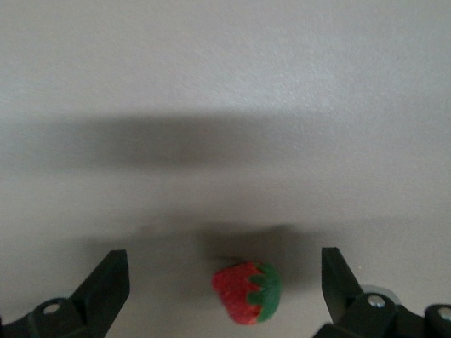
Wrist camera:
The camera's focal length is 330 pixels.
Query: Is the strawberry at <248, 287> leftwards compared to the claw?
Result: No
